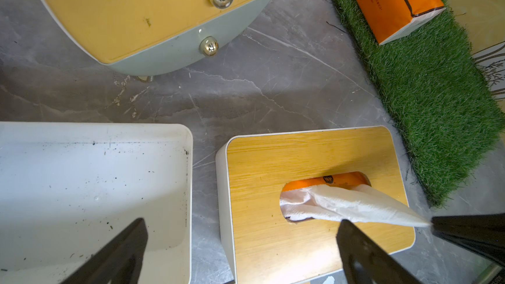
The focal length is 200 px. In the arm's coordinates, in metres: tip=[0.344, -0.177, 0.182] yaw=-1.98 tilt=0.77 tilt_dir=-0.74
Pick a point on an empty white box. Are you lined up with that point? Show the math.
Empty white box: pixel (78, 192)
Spot straight below the gripper: (200, 193)
Gap right in the picture ≈ -0.137 m
Gap up in the picture ≈ 0.006 m
Picture right, in the arm's axes = (cos(yaw), sin(yaw)) = (cos(-1.98), sin(-1.98)) = (-0.398, -0.917)
Picture up, in the arm's axes = (-sin(yaw), cos(yaw)) = (0.917, -0.398)
Move = gap right × picture right + gap up × picture up = -0.137 × (-0.398, -0.917) + 0.006 × (0.917, -0.398) = (0.060, 0.123) m
Target = tip + move = (0.344, -0.177) + (0.060, 0.123) = (0.404, -0.054) m
Distance to move = √(0.060² + 0.123²) = 0.137 m
Lined up (within 0.02 m)? 0.137 ≥ 0.02, so no
